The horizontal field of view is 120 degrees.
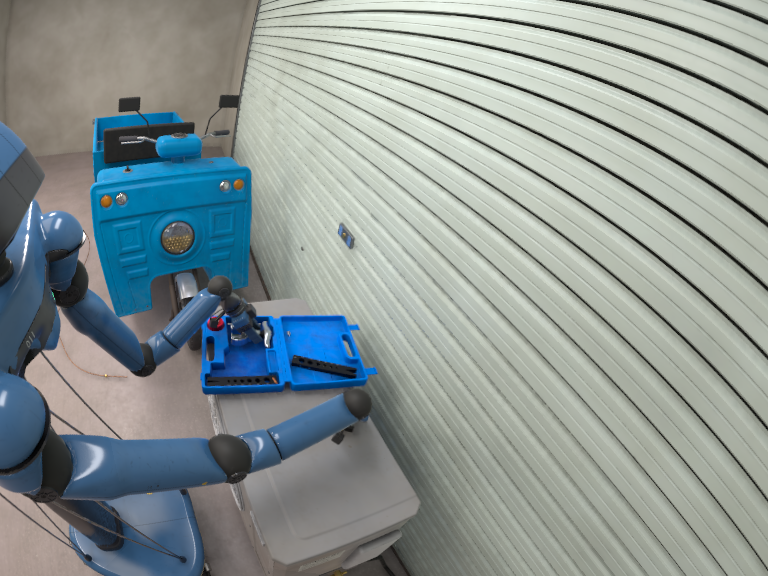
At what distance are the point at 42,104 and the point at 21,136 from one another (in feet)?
1.931

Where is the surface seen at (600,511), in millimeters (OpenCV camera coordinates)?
(477, 493, 606)

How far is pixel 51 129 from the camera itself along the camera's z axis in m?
3.349

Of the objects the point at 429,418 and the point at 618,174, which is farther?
the point at 429,418

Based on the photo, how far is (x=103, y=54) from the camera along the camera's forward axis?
3.205m

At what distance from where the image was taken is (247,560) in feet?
3.867

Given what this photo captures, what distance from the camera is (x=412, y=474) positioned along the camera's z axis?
1.236 metres

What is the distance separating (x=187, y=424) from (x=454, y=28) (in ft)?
6.655

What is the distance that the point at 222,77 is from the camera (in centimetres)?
436.0

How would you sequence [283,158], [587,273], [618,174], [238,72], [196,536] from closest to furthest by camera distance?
[618,174] → [587,273] → [196,536] → [283,158] → [238,72]

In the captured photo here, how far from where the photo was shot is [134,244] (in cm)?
163.8

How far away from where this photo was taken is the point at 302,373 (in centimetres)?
109.6

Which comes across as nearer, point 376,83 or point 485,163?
point 485,163

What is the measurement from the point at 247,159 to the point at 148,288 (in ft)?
5.697

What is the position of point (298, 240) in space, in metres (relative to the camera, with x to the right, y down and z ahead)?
(-0.479, -0.266, 2.010)

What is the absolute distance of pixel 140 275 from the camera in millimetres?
1711

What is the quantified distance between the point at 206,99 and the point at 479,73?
5.120 metres

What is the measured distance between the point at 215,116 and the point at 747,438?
6.035 meters

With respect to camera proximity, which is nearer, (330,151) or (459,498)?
(459,498)

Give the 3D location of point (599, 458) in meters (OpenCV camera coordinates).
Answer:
(0.453, 0.358, 0.622)

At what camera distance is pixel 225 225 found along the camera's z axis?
6.519 ft

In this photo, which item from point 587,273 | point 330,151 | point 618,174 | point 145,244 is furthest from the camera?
point 145,244

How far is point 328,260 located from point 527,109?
3.747 feet
